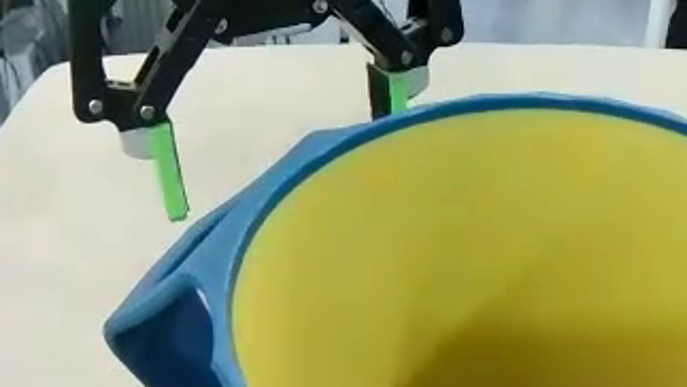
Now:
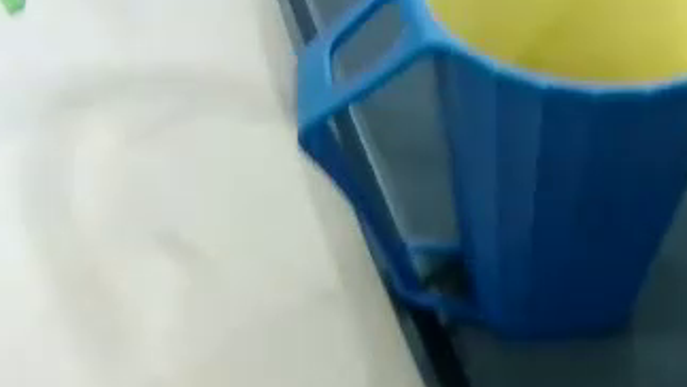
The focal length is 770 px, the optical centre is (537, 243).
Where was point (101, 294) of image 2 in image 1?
out of view
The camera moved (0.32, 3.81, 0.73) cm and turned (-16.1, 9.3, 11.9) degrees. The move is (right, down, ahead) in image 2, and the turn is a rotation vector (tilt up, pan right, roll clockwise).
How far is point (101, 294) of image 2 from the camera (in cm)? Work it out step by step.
In image 1: out of view, so can't triangulate
Depth by eye ≈ 24.6 cm
